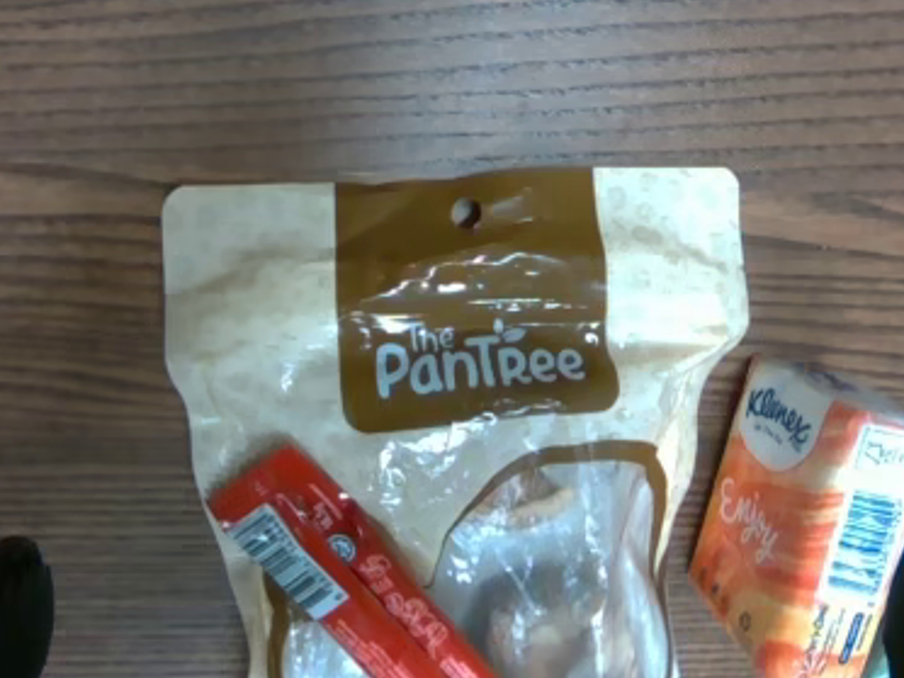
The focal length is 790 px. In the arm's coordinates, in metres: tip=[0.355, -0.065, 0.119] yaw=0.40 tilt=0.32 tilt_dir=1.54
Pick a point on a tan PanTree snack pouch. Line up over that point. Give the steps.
Tan PanTree snack pouch: pixel (462, 331)
Where the gripper would land: (396, 371)
Gap right in the image ≈ 0.017 m
Gap up in the image ≈ 0.008 m
Image right, in the arm's axes = (cos(yaw), sin(yaw)) = (cos(0.40), sin(0.40)) = (0.921, 0.389)
Image up, in the arm's axes = (-sin(yaw), cos(yaw)) = (-0.389, 0.921)
Move = gap right × image right + gap up × image up = 0.017 × (0.921, 0.389) + 0.008 × (-0.389, 0.921) = (0.013, 0.014) m
New position = tip + move = (0.355, -0.065) + (0.013, 0.014) = (0.368, -0.051) m
Length of the move = √(0.013² + 0.014²) = 0.019 m
Already lined up (within 0.02 m)? 0.019 < 0.02, so yes
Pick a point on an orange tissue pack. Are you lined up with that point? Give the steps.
Orange tissue pack: pixel (829, 453)
Where the gripper would land: (396, 371)
Gap right in the image ≈ 0.103 m
Gap up in the image ≈ -0.018 m
Image right, in the arm's axes = (cos(yaw), sin(yaw)) = (cos(0.40), sin(0.40)) = (0.921, 0.389)
Image up, in the arm's axes = (-sin(yaw), cos(yaw)) = (-0.389, 0.921)
Move = gap right × image right + gap up × image up = 0.103 × (0.921, 0.389) + (-0.018) × (-0.389, 0.921) = (0.102, 0.023) m
New position = tip + move = (0.355, -0.065) + (0.102, 0.023) = (0.457, -0.042) m
Length of the move = √(0.102² + 0.023²) = 0.105 m
Lined up (within 0.02 m)? 0.105 ≥ 0.02, so no
